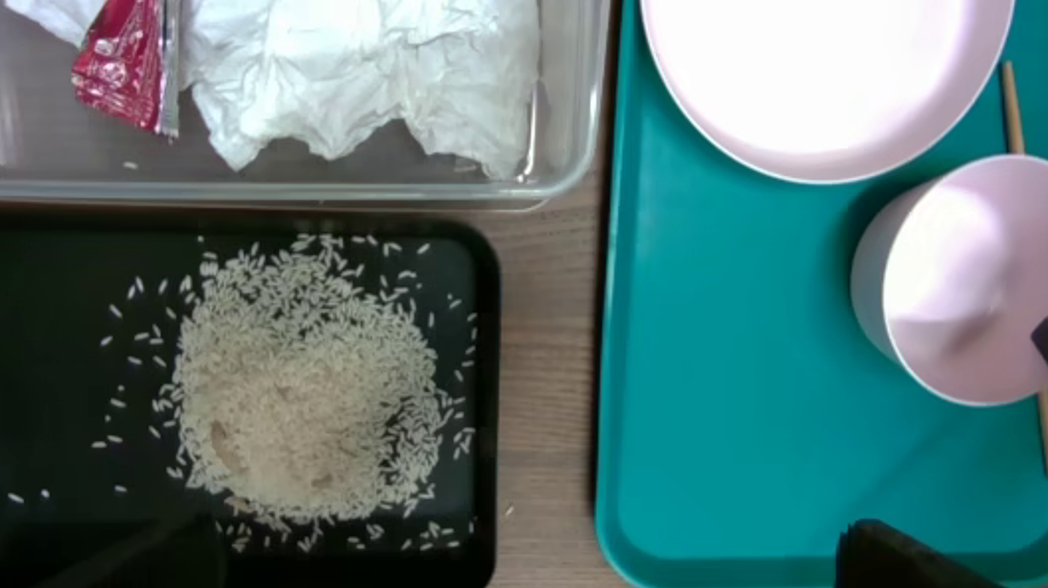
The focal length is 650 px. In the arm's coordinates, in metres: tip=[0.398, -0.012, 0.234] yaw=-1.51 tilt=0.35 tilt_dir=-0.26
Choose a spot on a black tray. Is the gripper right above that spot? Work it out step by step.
Black tray: at (40, 264)
Where the gripper would land: (478, 324)
Gap right in the image ≈ -0.209 m
Gap up in the image ≈ 0.031 m
Image right, in the arm's axes = (cos(yaw), sin(yaw)) = (cos(-1.51), sin(-1.51)) = (0.061, -0.998)
Image up, in the arm's axes = (-sin(yaw), cos(yaw)) = (0.998, 0.061)
Move = gap right × image right + gap up × image up = -0.209 × (0.061, -0.998) + 0.031 × (0.998, 0.061) = (0.018, 0.210) m
New position = tip + move = (0.398, -0.012) + (0.018, 0.210) = (0.416, 0.198) m
Length of the move = √(0.018² + 0.210²) = 0.211 m
Lined up (within 0.02 m)? 0.211 ≥ 0.02, so no
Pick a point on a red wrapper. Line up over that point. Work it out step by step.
Red wrapper: at (127, 58)
Where the gripper would land: (478, 324)
Gap right in the image ≈ -0.139 m
Gap up in the image ≈ 0.114 m
Image right, in the arm's axes = (cos(yaw), sin(yaw)) = (cos(-1.51), sin(-1.51)) = (0.061, -0.998)
Image up, in the arm's axes = (-sin(yaw), cos(yaw)) = (0.998, 0.061)
Move = gap right × image right + gap up × image up = -0.139 × (0.061, -0.998) + 0.114 × (0.998, 0.061) = (0.105, 0.146) m
New position = tip + move = (0.398, -0.012) + (0.105, 0.146) = (0.503, 0.134) m
Length of the move = √(0.105² + 0.146²) = 0.180 m
Already lined up (within 0.02 m)? 0.180 ≥ 0.02, so no
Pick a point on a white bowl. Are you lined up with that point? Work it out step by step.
White bowl: at (829, 54)
Where the gripper would land: (478, 324)
Gap right in the image ≈ 0.178 m
Gap up in the image ≈ 0.138 m
Image right, in the arm's axes = (cos(yaw), sin(yaw)) = (cos(-1.51), sin(-1.51)) = (0.061, -0.998)
Image up, in the arm's axes = (-sin(yaw), cos(yaw)) = (0.998, 0.061)
Move = gap right × image right + gap up × image up = 0.178 × (0.061, -0.998) + 0.138 × (0.998, 0.061) = (0.149, -0.169) m
New position = tip + move = (0.398, -0.012) + (0.149, -0.169) = (0.547, -0.181) m
Length of the move = √(0.149² + (-0.169)²) = 0.225 m
Lined up (within 0.02 m)? 0.225 ≥ 0.02, so no
